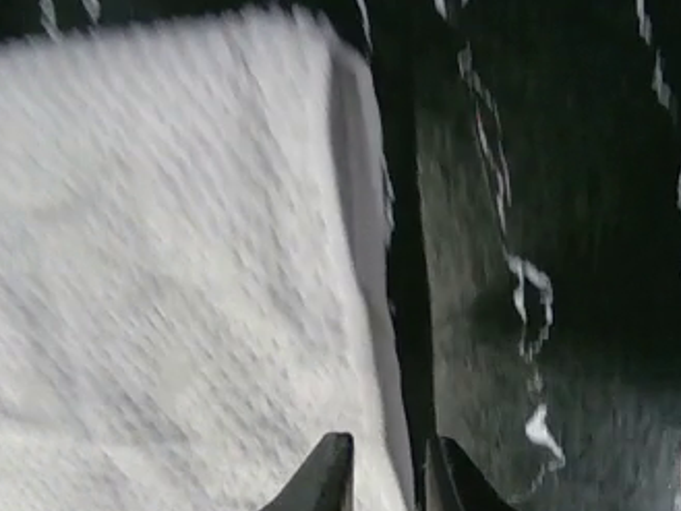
<question>What distance is pixel [301, 230] from the camera at?
1: 18.0cm 2: 35.0cm</question>
<answer>1</answer>
<question>What is the direct line distance between pixel [437, 89] and pixel [301, 230]?
1: 9.1cm 2: 4.2cm</question>
<answer>2</answer>
<question>Given pixel [584, 75] and pixel [367, 348], return the one closer to the camera.
1: pixel [584, 75] 2: pixel [367, 348]</question>
<answer>1</answer>
<question>Who is nearer to the camera, pixel [23, 387] or pixel [373, 421]?
1: pixel [373, 421] 2: pixel [23, 387]</question>
<answer>1</answer>
